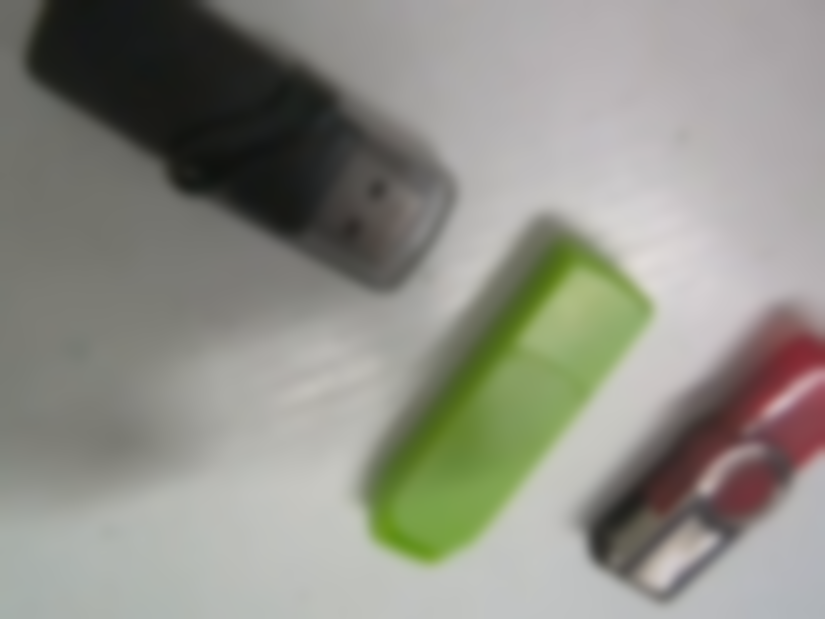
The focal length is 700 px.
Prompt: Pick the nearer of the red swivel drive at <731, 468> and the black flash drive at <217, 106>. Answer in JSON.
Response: {"estimate": "black flash drive"}

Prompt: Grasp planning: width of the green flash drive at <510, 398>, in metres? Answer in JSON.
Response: {"estimate_m": 0.021}

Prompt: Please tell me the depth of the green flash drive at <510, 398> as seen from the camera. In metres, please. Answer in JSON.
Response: {"estimate_m": 0.111}

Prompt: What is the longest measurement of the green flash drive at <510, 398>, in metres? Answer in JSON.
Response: {"estimate_m": 0.059}

